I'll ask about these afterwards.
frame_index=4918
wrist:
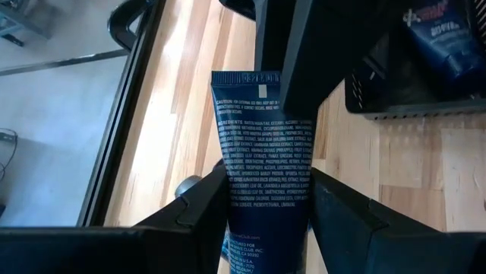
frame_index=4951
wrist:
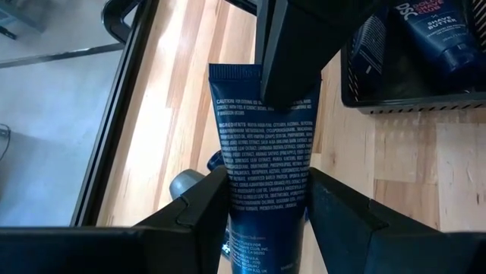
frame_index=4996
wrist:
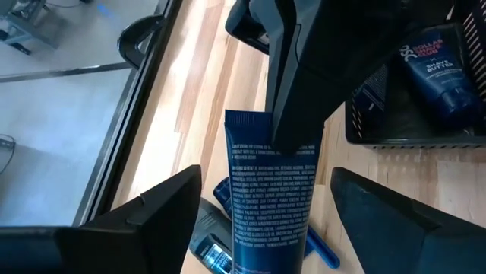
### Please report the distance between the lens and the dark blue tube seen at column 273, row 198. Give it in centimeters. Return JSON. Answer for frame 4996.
{"answer_cm": 10.0}

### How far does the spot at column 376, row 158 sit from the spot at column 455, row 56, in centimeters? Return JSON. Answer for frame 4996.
{"answer_cm": 11.2}

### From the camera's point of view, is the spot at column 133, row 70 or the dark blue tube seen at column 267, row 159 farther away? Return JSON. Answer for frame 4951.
{"answer": "spot at column 133, row 70"}

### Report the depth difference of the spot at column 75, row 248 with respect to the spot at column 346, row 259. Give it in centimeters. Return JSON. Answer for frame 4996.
{"answer_cm": -16.7}

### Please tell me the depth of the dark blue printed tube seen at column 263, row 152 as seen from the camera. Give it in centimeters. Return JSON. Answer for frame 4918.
{"answer_cm": 9.0}

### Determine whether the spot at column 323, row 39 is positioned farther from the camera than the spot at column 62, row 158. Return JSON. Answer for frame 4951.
{"answer": false}

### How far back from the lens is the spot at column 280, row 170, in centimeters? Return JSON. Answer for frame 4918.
{"answer_cm": 8.9}

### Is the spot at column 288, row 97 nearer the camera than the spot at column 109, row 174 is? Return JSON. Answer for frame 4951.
{"answer": true}

